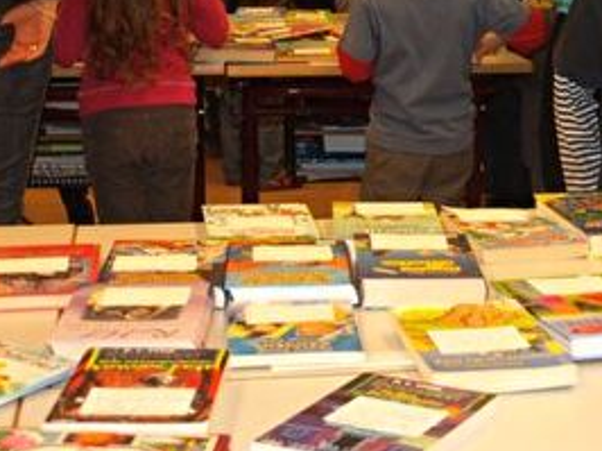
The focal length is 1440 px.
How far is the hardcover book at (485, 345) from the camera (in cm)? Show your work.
Edge pixels: (396, 313), (576, 380)
True size ~ 18.6 cm
Size in pixels = sqrt((576 - 396)**2 + (380 - 313)**2) = 192 px
Depth = focal length * true size / size in pixels = 1440 * 18.6 / 192 = 139.5 cm
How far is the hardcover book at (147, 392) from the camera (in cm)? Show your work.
Edge pixels: (62, 388), (220, 388)
True size ~ 13.8 cm
Size in pixels = 220 - 62 = 158 px
Depth = focal length * true size / size in pixels = 1440 * 13.8 / 158 = 125.8 cm
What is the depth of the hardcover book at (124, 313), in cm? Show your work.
Edge pixels: (56, 325), (213, 308)
True size ~ 16.0 cm
Size in pixels = sqrt((213 - 56)**2 + (325 - 308)**2) = 158 px
Depth = focal length * true size / size in pixels = 1440 * 16.0 / 158 = 145.8 cm
